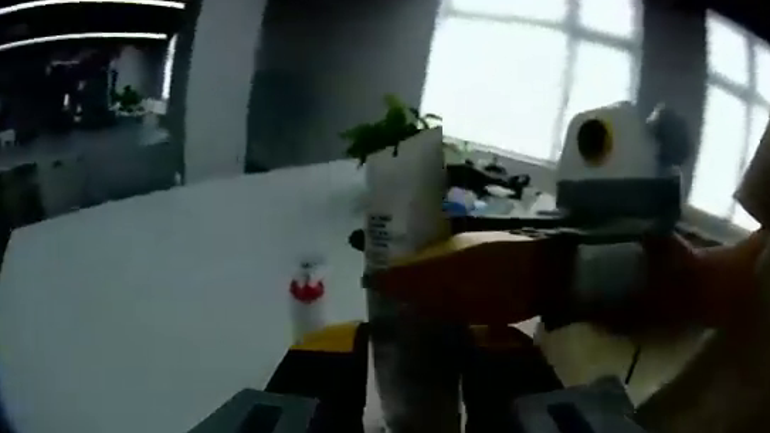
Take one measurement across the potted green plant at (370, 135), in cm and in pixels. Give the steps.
True span ≈ 29.7 cm
Opposite edges: (346, 152), (412, 108)
Span in the image = sqrt((412 - 346)^2 + (152 - 108)^2) = 79 px
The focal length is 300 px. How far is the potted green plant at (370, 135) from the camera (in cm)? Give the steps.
Depth = focal length * true span / span in the image = 300 * 29.7 / 79 = 112.8 cm
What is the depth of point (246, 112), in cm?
257.7
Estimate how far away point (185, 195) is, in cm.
83.5
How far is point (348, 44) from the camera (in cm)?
262.0
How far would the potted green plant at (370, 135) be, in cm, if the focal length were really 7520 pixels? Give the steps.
Depth = focal length * true span / span in the image = 7520 * 29.7 / 79 = 2827.1 cm
